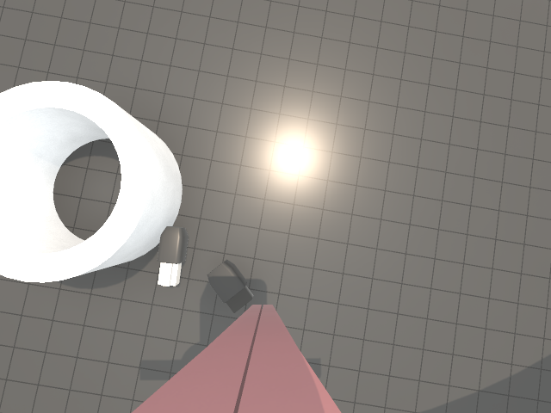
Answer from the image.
Tell which is farther away: the surface at (478,146) or the plug @ (230,286).
Answer: The surface at (478,146).
How far back from the lens is the surface at (374,323)?
Answer: 173 millimeters.
what is distance between the plug @ (230,286) and the surface at (478,146)
Answer: 205 millimeters.
